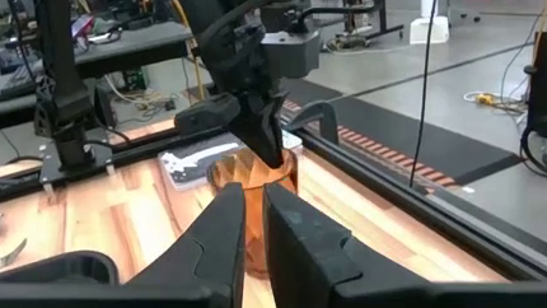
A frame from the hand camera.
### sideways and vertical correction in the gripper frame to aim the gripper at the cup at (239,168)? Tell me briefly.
Move 1.4 cm to the right and 15.0 cm down.

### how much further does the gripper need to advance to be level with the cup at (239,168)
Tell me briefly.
Something like 32.3 cm.

